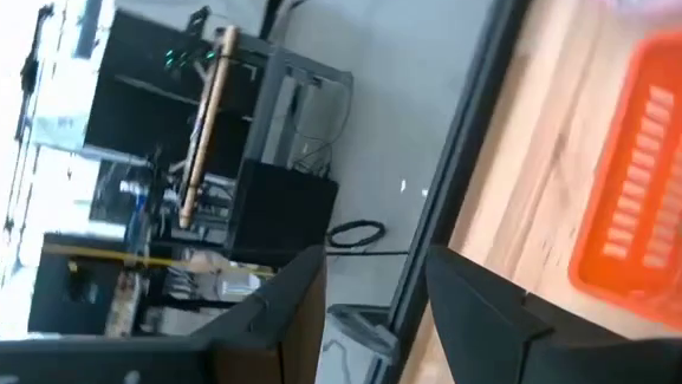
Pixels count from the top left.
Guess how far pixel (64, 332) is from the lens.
7.4 ft
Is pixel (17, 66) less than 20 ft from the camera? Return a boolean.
true
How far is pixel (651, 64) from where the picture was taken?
0.5 ft
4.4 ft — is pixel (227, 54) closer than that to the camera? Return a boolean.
false
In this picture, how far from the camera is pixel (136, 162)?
7.9 ft
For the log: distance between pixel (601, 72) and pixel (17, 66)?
10.2 ft
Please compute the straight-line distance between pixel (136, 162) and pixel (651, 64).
8.8 ft
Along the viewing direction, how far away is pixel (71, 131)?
7.9 ft
